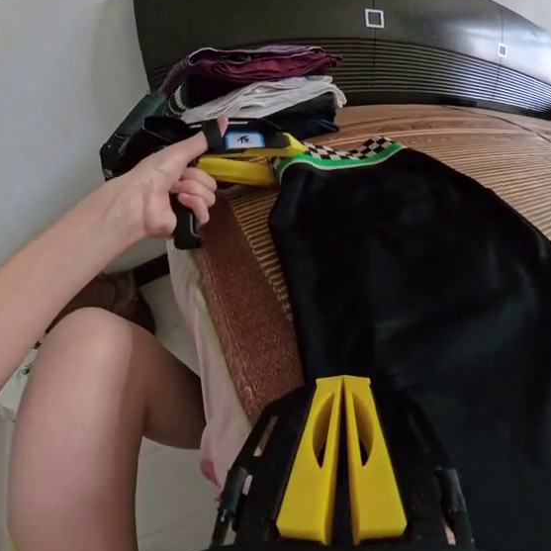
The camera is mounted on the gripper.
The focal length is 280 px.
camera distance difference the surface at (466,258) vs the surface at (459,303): 0.034 meters
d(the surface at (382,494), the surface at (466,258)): 0.278 meters
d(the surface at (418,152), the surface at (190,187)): 0.347 meters
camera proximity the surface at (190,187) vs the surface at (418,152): The surface at (190,187)
